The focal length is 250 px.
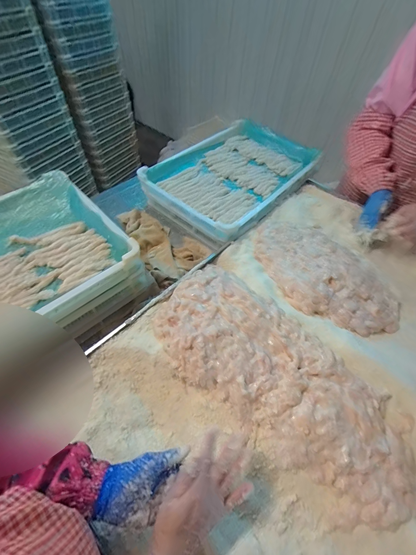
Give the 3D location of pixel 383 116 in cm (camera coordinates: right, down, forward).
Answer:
(51.6, -47.6, 74.5)

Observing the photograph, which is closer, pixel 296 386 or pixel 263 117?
pixel 296 386

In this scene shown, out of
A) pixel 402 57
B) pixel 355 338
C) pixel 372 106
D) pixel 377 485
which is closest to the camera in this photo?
pixel 377 485

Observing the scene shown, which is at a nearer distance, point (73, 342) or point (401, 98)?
point (73, 342)

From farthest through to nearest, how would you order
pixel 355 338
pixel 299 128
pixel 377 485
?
pixel 299 128 > pixel 355 338 > pixel 377 485

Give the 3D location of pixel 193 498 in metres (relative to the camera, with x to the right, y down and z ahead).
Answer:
(-0.018, 0.287, 0.327)

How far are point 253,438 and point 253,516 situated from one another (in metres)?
0.106

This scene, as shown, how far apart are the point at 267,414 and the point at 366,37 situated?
2020 millimetres

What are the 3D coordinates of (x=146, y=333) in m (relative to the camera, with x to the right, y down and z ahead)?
(-0.135, 0.122, 0.551)

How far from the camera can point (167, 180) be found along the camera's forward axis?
885 mm

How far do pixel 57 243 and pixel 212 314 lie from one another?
408 millimetres

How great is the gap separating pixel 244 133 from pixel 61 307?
3.315 feet

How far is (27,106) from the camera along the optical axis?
1258 mm

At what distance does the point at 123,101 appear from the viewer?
1685 millimetres

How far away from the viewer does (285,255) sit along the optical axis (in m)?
0.668

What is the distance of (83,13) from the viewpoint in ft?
3.998

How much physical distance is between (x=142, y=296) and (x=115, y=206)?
0.484m

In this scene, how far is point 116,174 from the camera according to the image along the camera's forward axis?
6.724 ft

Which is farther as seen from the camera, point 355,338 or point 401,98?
point 401,98

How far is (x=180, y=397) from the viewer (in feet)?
1.646

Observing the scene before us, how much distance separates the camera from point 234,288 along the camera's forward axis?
597 mm

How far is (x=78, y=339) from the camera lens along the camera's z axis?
576mm

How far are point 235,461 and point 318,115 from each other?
7.114 ft
